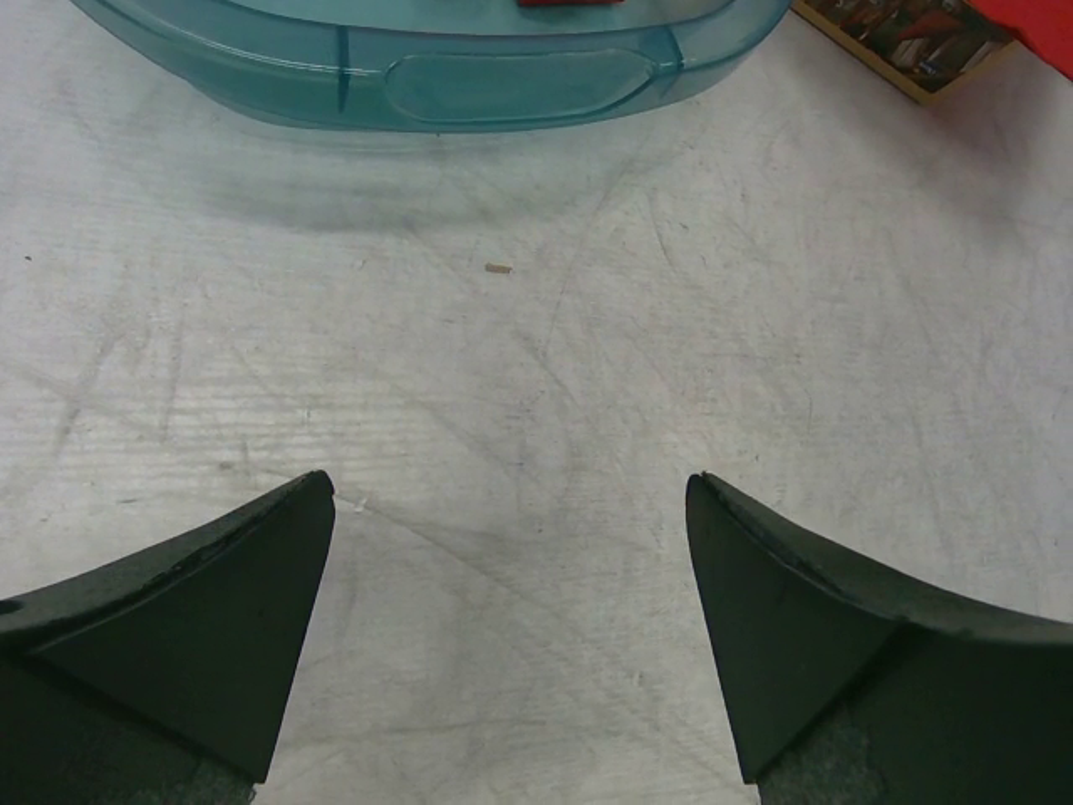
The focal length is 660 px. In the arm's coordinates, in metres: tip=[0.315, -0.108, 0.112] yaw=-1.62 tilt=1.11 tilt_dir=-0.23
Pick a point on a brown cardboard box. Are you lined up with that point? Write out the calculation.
Brown cardboard box: at (926, 46)
Where the gripper would land if it went straight down: (428, 503)
Error right in the image ≈ 0.231 m
Error up in the image ≈ 0.230 m
Image right, in the arm's axes = (cos(yaw), sin(yaw)) = (cos(-1.62), sin(-1.62)) = (-0.049, -0.999)
Image up, in the arm's axes = (-sin(yaw), cos(yaw)) = (0.999, -0.049)
Move = error right × image right + error up × image up = 0.231 × (-0.049, -0.999) + 0.230 × (0.999, -0.049) = (0.218, -0.242) m
Goal = tip + move = (0.315, -0.108) + (0.218, -0.242) = (0.533, -0.350) m
Distance to move = √(0.218² + (-0.242)²) = 0.326 m
Lined up (within 0.02 m)? 0.326 ≥ 0.02, so no
